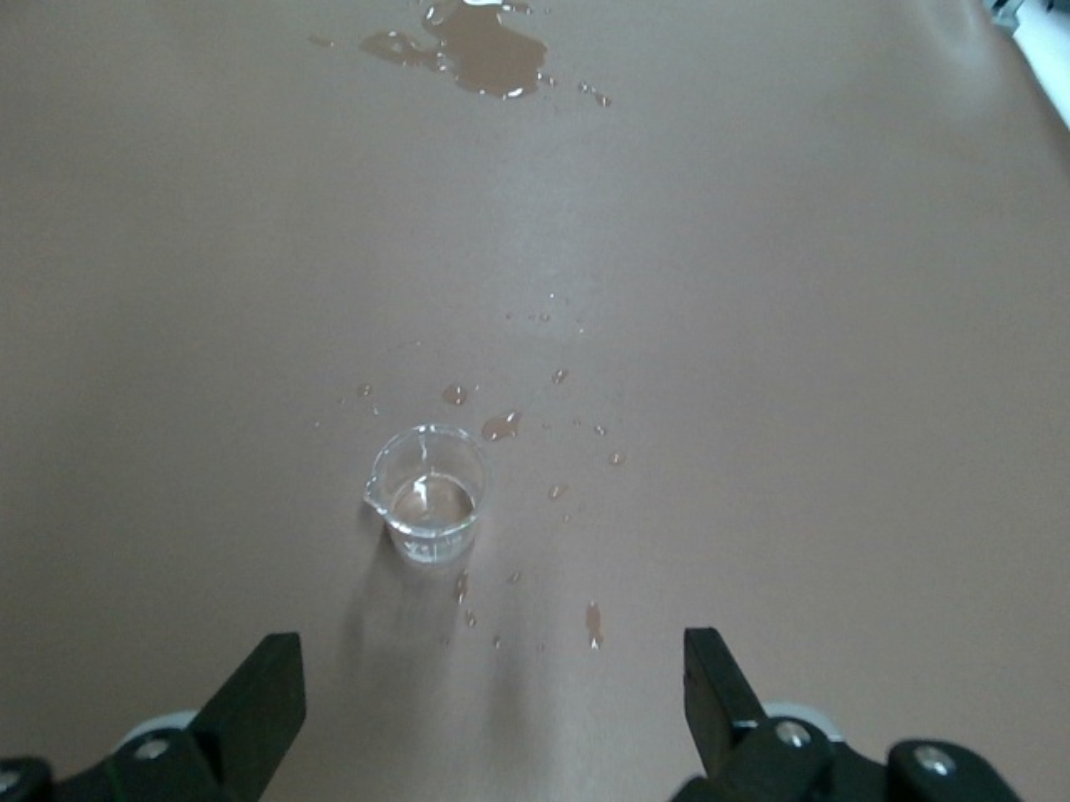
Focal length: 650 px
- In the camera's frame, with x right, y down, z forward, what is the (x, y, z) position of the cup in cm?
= (-5.6, 3.9, 33.1)
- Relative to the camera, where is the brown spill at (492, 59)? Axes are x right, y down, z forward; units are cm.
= (-3.6, -26.3, 49.1)
